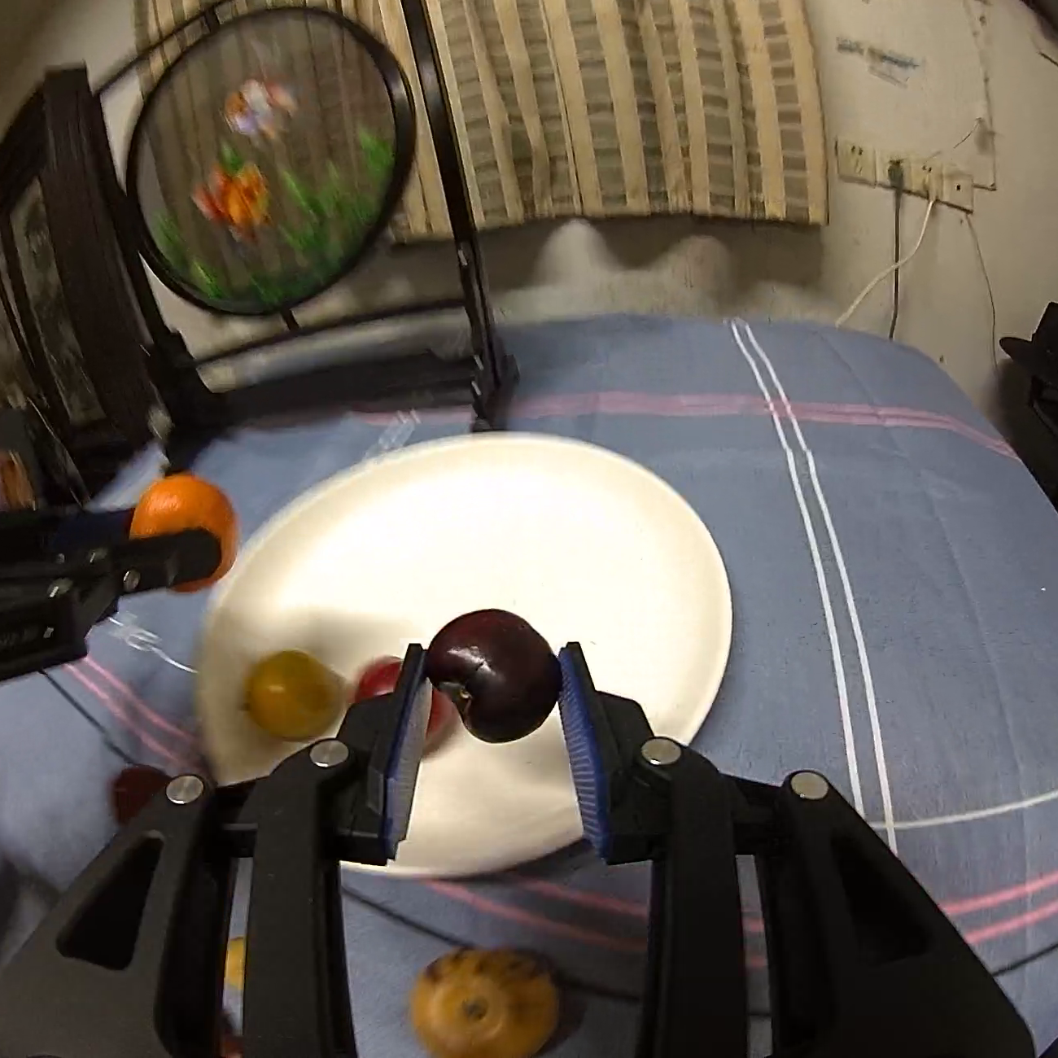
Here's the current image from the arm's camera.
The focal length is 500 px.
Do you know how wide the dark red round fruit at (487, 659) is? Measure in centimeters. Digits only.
2.6

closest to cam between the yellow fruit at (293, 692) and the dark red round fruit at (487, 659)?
dark red round fruit

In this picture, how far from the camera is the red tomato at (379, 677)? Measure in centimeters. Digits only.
17.7

